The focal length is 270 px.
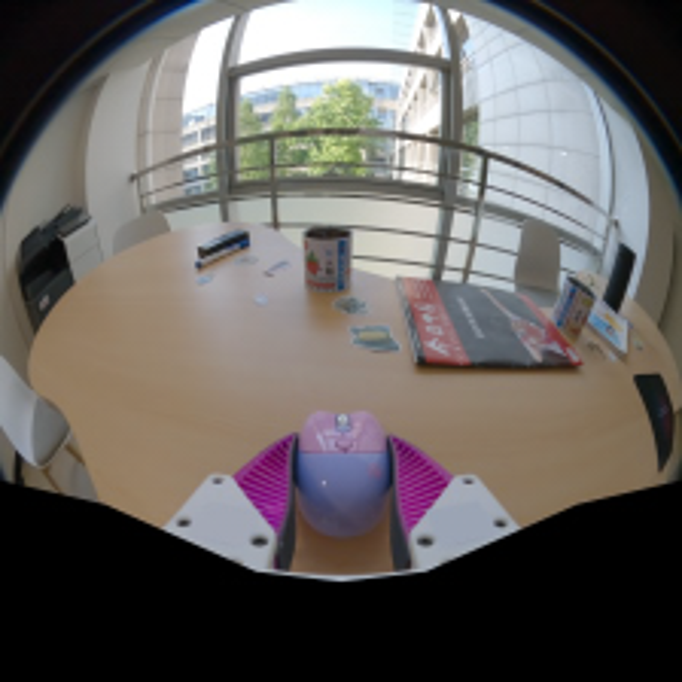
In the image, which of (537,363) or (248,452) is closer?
(248,452)

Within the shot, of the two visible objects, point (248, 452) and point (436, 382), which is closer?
point (248, 452)

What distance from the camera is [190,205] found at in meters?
1.636

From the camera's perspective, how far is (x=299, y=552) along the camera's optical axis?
0.132 meters

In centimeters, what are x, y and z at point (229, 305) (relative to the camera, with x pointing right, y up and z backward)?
(-16.3, 5.0, -36.4)

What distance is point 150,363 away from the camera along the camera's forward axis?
10.39 inches

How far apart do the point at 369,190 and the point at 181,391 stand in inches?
63.81

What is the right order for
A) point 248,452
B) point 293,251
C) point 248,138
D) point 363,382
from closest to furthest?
point 248,452, point 363,382, point 293,251, point 248,138

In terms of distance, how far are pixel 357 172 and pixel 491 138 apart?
93.1cm

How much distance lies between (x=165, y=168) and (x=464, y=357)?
239.6cm

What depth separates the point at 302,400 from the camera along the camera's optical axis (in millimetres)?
238

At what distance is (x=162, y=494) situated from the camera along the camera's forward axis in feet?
0.485

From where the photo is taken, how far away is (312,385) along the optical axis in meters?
0.253

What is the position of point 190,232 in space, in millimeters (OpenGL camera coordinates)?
(-505, 358, -732)

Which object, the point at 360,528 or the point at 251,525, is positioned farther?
the point at 360,528

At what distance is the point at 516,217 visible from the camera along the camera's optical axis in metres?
1.357

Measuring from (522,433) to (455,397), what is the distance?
0.083 metres

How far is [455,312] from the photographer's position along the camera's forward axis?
35.3cm

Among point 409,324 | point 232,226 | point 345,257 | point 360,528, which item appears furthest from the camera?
point 232,226

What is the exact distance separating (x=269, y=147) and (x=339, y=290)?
1.477 metres

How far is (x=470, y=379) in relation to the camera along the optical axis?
0.858 feet

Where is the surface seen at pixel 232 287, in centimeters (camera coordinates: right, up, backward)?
(-17.8, 8.6, -40.8)

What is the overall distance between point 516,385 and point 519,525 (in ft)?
0.540
